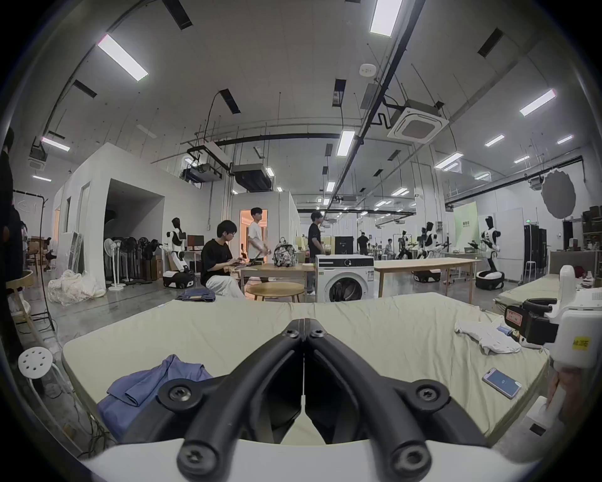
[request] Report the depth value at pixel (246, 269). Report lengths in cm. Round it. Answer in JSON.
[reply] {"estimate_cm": 186}
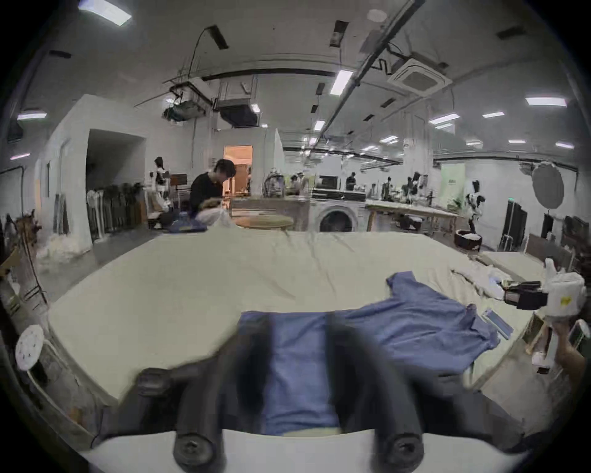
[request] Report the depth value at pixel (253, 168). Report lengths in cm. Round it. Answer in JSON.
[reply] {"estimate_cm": 609}
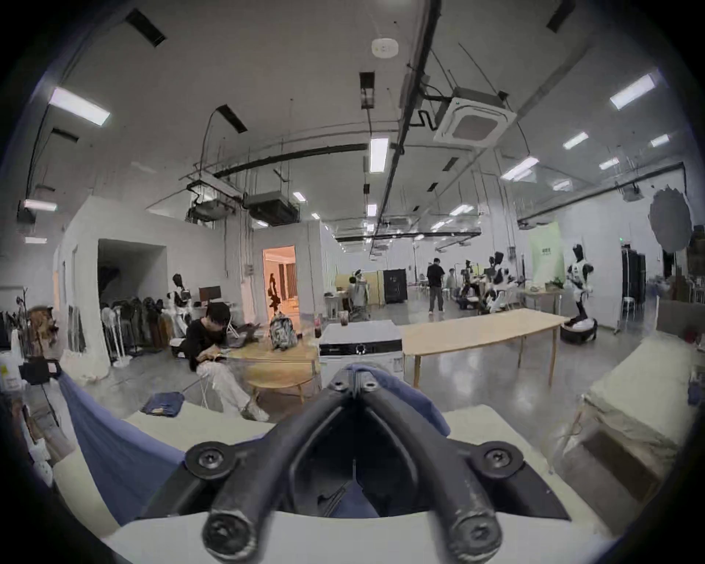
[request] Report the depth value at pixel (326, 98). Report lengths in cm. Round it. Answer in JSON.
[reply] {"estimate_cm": 341}
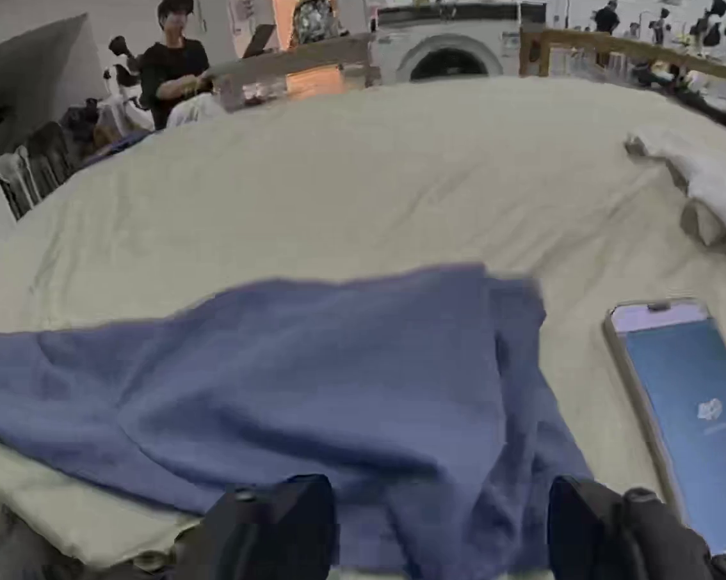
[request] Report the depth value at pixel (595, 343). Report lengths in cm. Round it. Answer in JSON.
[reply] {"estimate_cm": 17}
